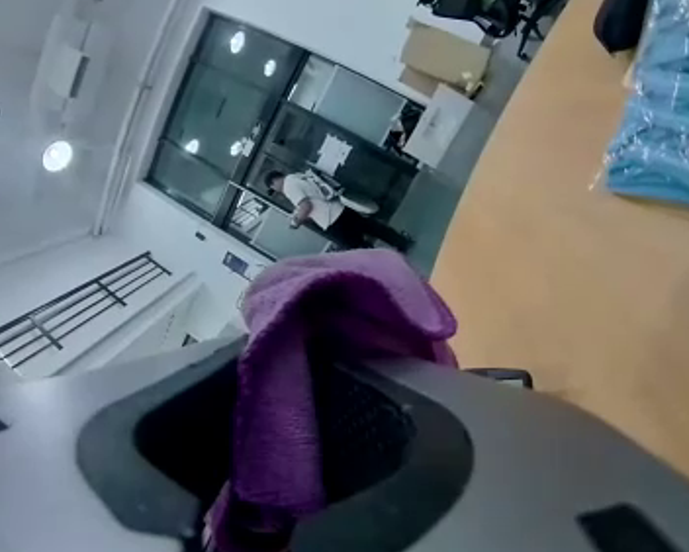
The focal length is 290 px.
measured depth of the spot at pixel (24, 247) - 3693 millimeters.
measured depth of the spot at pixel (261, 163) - 5157 millimeters.
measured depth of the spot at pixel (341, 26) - 3791 millimeters.
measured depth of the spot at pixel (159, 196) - 5353 millimeters.
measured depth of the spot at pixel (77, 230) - 5010 millimeters.
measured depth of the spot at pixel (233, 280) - 5960 millimeters.
